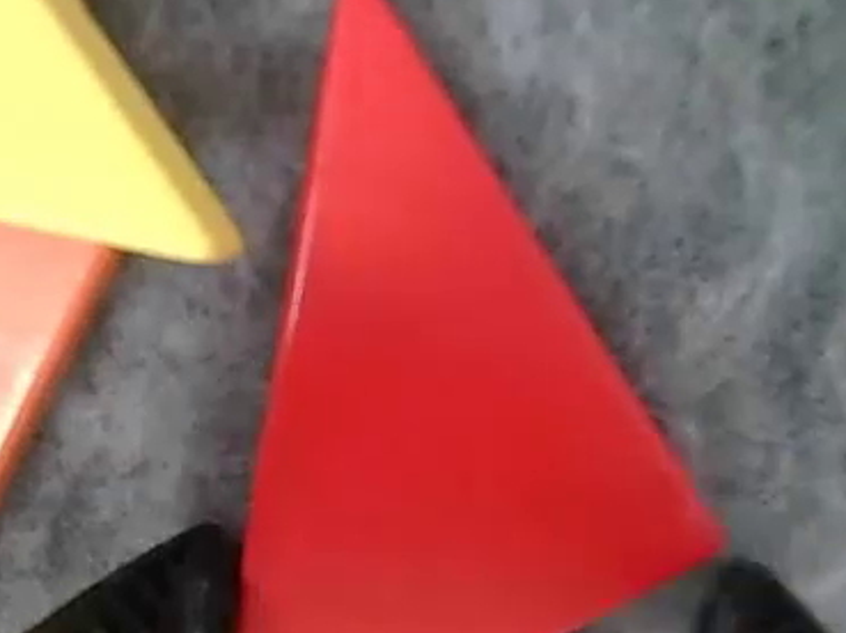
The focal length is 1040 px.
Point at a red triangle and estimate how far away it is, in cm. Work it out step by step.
Position in the image: (452, 420)
Edge pixels: (272, 390), (679, 459)
Apparent size = sqrt((679 - 272)^2 + (459 - 390)^2) = 413 px
Actual size ≈ 4.1 cm
Distance = focal length * actual size / apparent size = 1040 * 4.1 / 413 = 10.3 cm
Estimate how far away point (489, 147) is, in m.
0.10
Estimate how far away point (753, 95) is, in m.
0.10
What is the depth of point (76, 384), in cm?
11.0
